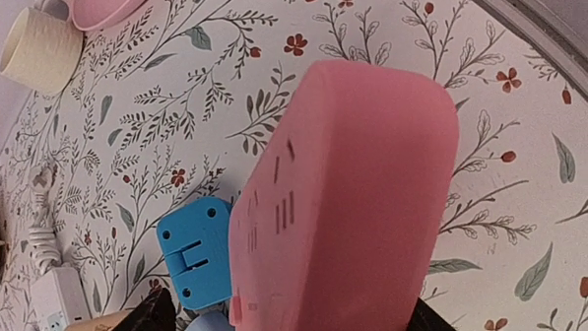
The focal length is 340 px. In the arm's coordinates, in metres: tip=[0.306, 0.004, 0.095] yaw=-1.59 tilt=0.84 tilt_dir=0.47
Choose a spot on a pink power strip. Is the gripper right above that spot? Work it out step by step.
Pink power strip: pixel (339, 207)
Going straight down, the gripper lands at: (354, 267)
Gap right in the picture: about 0.030 m (measured parallel to the ground, though from here the point appears left of the landing spot)
Gap up in the picture: about 0.028 m
Picture right, in the arm's axes = (cos(yaw), sin(yaw)) = (cos(-1.59), sin(-1.59)) = (-0.019, -1.000)
Picture up, in the arm's axes = (-sin(yaw), cos(yaw)) = (1.000, -0.019)
Move = gap right * picture right + gap up * picture up = 0.030 * (-0.019, -1.000) + 0.028 * (1.000, -0.019) = (0.027, -0.031) m
Target = tip + move = (0.306, 0.004) + (0.027, -0.031) = (0.333, -0.027) m
Length of the move = sqrt(0.027^2 + (-0.031)^2) = 0.041 m
Lined up (within 0.02 m)? 0.041 >= 0.02, so no
